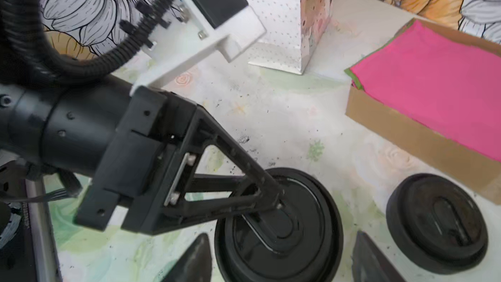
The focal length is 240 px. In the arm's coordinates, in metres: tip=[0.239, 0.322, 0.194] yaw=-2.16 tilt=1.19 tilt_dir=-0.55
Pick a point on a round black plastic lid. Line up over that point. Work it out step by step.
Round black plastic lid: at (272, 279)
Going straight down, the gripper lands at: (292, 272)
Gap right in the image ~ -0.012 m
Gap up in the image ~ -0.003 m
Image right, in the arm's axes = (cos(yaw), sin(yaw)) = (cos(-2.16), sin(-2.16)) = (-0.556, -0.831)
Image up, in the arm's axes = (-sin(yaw), cos(yaw)) = (0.831, -0.556)
Move = gap right * image right + gap up * image up = -0.012 * (-0.556, -0.831) + (-0.003) * (0.831, -0.556) = (0.004, 0.012) m
Target = tip + move = (0.239, 0.322) + (0.004, 0.012) = (0.243, 0.334) m
Distance to move = sqrt(0.004**2 + 0.012**2) = 0.013 m
Lined up before moving (within 0.02 m)? 0.013 < 0.02, so yes
